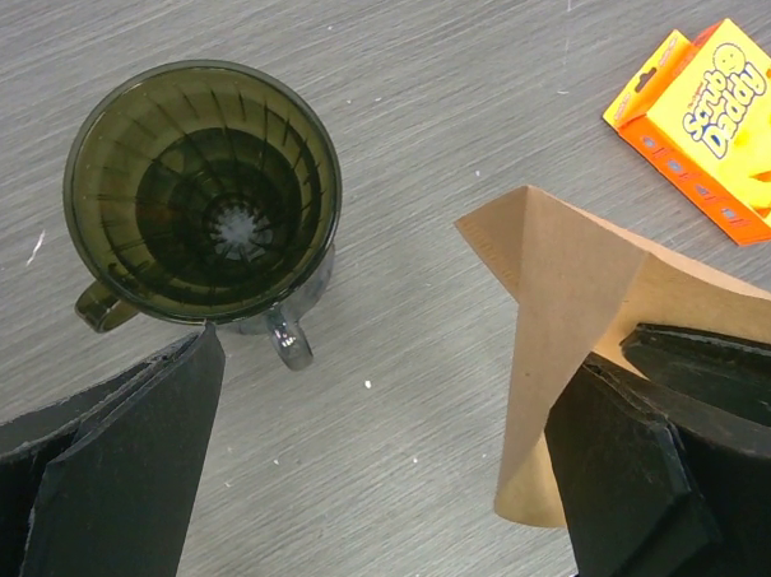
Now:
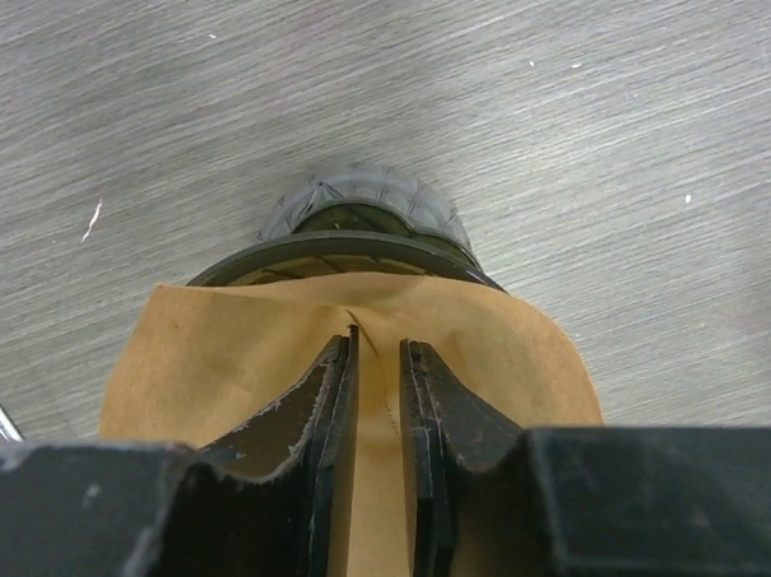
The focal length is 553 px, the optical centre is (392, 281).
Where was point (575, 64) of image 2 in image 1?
[377, 98]
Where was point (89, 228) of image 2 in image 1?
[33, 254]
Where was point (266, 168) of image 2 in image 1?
hidden
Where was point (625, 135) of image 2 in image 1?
[422, 138]
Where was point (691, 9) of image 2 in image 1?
[442, 59]
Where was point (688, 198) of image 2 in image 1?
[478, 173]
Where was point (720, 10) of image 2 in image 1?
[460, 58]
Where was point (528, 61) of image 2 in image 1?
[346, 100]
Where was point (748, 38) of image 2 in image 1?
[483, 72]
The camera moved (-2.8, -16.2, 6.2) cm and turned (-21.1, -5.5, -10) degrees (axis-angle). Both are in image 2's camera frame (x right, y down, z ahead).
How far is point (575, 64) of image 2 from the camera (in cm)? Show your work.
Same point in image 1: (377, 98)
Lens distortion: small
With the camera's turn undone = (377, 98) rotated by (21.1, 5.5, 10) degrees = (494, -169)
Shift in y = -169 - 64 = -233 px
Pixels from centre = -169 - 281 = -450 px
Depth = (focal length × move down - pixels from centre × move ahead) / shift = (553 × (-16.2) - (-450) × 6.2) / (-233) = (-8958.6 - (-2790)) / (-233) = -6168.6 / (-233) = 26.5 cm
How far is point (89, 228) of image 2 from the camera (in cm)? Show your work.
Same point in image 1: (33, 254)
Lens distortion: small
With the camera's turn undone = (33, 254) rotated by (21.1, 5.5, 10) degrees = (99, -19)
Shift in y = -19 - 228 = -247 px
Pixels from centre = -19 - 281 = -300 px
Depth = (focal length × move down - pixels from centre × move ahead) / shift = (553 × (-16.2) - (-300) × 6.2) / (-247) = (-8958.6 - (-1860)) / (-247) = -7098.6 / (-247) = 28.7 cm
